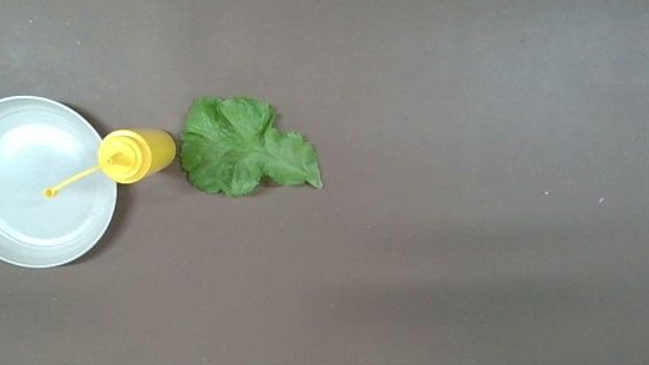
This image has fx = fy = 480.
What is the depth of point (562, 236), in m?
0.566
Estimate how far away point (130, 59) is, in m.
0.547
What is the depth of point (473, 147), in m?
0.553
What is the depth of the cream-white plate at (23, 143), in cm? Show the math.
Real span ≈ 19.6 cm
Edges: (1, 100), (57, 264)
Apparent span = sqrt((57 - 1)^2 + (264 - 100)^2) = 173 px
Depth = focal length * real span / apparent span = 480 * 19.6 / 173 = 54.4 cm
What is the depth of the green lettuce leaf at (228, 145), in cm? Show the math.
Real span ≈ 14.8 cm
Edges: (182, 145), (312, 145)
Apparent span = 312 - 182 = 130 px
Depth = focal length * real span / apparent span = 480 * 14.8 / 130 = 54.6 cm
